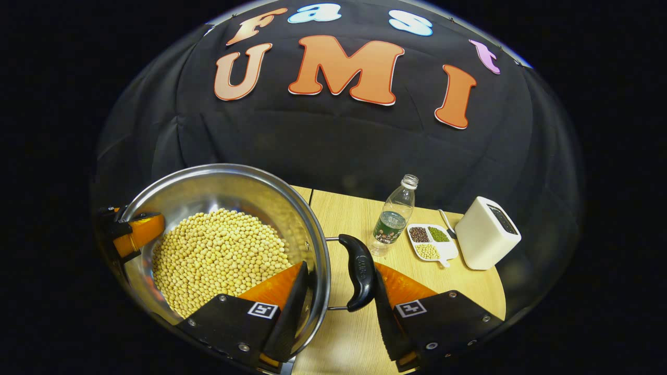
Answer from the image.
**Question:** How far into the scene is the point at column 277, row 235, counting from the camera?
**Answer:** about 0.21 meters

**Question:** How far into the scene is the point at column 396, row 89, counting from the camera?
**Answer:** about 0.44 meters

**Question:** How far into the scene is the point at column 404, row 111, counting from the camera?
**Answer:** about 0.48 meters

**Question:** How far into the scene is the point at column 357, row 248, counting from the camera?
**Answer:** about 0.14 meters

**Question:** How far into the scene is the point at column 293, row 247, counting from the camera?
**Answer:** about 0.18 meters

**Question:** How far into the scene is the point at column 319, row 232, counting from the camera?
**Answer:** about 0.14 meters

